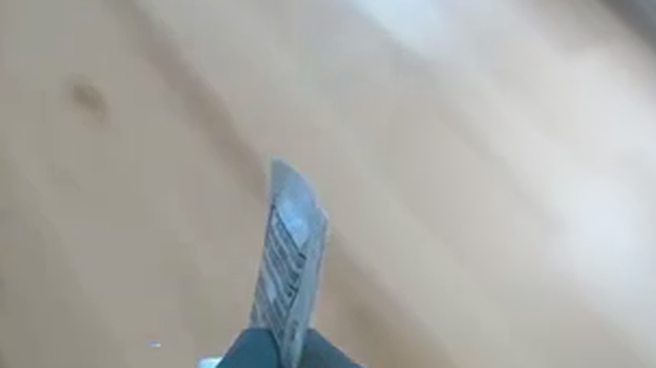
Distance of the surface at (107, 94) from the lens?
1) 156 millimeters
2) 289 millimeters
2
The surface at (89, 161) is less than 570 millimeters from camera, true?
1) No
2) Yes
2
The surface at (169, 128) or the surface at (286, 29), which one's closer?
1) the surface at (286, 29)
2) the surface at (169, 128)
2
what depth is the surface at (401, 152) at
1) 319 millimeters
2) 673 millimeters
1
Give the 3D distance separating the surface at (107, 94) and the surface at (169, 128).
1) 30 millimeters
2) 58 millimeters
1
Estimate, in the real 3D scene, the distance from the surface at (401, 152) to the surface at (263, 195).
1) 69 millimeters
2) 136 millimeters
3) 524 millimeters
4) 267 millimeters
1
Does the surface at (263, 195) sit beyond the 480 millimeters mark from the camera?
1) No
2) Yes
1
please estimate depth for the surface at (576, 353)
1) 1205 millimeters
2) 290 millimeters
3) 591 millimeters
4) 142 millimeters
2
